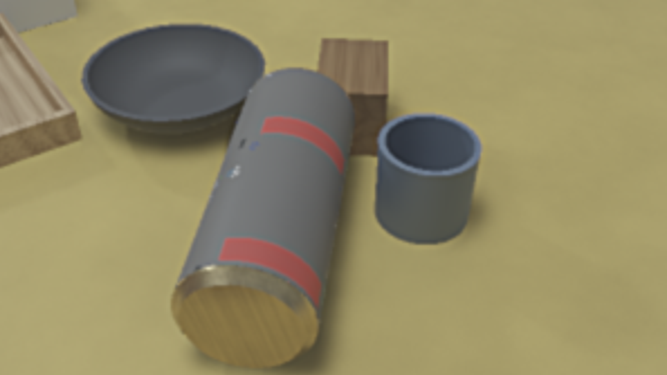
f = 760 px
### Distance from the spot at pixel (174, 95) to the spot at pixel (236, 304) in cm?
19 centimeters

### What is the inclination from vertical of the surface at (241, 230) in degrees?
82 degrees

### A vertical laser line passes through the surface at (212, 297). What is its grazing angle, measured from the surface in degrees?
1 degree

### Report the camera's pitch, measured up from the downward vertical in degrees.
49 degrees

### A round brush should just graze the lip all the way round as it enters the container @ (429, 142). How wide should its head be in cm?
4 centimeters

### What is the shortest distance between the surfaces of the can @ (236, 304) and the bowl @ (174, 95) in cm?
1 centimeter

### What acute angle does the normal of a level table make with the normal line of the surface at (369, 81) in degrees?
1 degree

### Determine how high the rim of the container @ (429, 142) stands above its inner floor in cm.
4 centimeters

